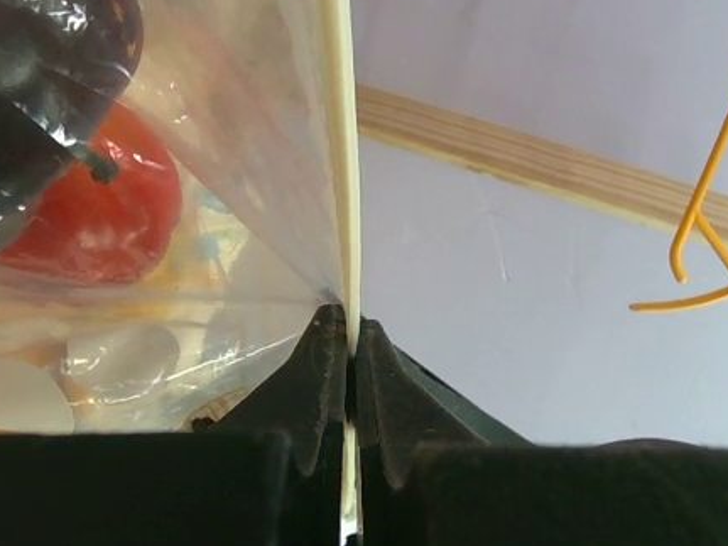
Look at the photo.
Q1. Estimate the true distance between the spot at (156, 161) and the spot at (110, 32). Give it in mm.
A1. My estimate is 30 mm.

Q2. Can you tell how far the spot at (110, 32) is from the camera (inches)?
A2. Maybe 5.8 in.

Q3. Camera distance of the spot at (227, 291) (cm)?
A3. 15.7 cm from the camera.

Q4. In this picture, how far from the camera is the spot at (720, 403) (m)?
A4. 0.703 m, roughly.

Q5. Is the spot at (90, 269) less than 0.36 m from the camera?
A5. yes

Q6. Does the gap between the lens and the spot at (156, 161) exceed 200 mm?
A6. no

